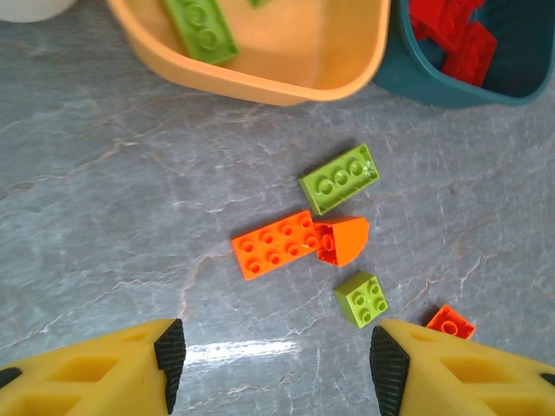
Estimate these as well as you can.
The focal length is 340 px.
[request] Can you see if the glossy studded lime brick at column 343, row 177 is left of the fingertips? Return a boolean.
[reply] false
[request] Going 30 centimeters along the direction the fingers point: short of the glossy studded lime brick at column 343, row 177 still? Return a boolean.
[reply] false
[request] How far is the orange lego at column 264, row 249 from the end of the gripper fingers?
[reply] ~15.3 centimeters
[request] what move, relative to the hand itself, reaches the dark teal tub at column 521, row 25
[reply] 21.5 centimeters right, 8.8 centimeters up and 27.6 centimeters forward
[request] I need the approach-axis distance from the fingertips to the orange tub at column 307, row 49.
[reply] ~22.0 centimeters
[request] Determine whether the orange tub at column 307, row 49 is positioned to the right of the gripper in the frame. Return a boolean.
[reply] true
[request] In the gripper frame, what's the up/down move from the current aim to the orange tub at column 307, row 49?
[reply] 6.8 centimeters up
